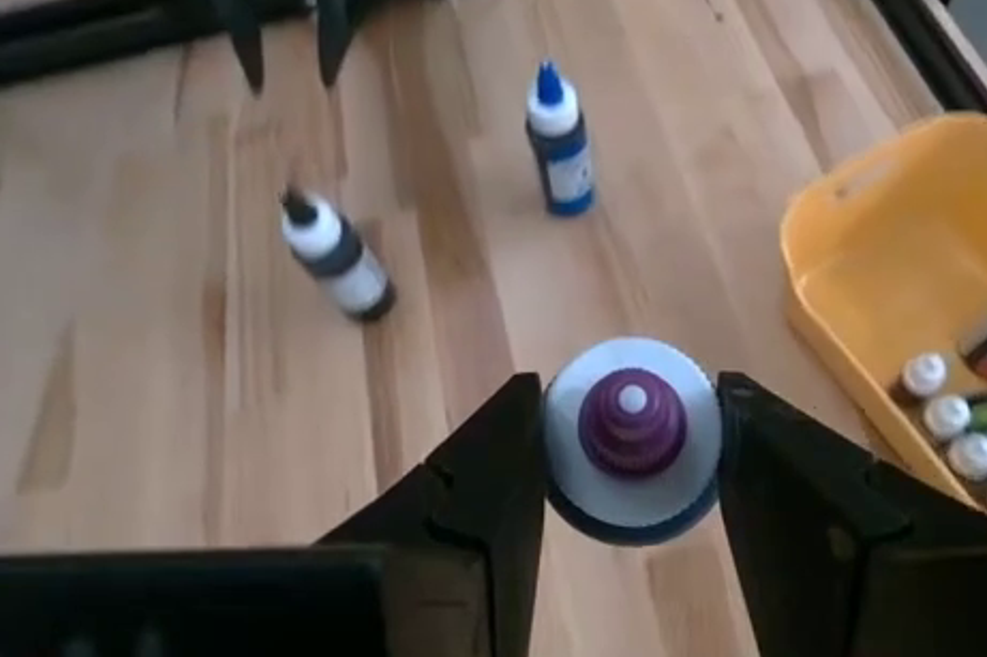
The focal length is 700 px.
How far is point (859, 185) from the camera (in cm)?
37.4
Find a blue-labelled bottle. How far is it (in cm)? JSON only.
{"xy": [559, 140], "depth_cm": 38.5}
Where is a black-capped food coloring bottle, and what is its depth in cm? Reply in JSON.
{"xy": [330, 249], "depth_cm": 36.1}
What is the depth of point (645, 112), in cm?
48.8
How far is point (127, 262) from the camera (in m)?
0.472
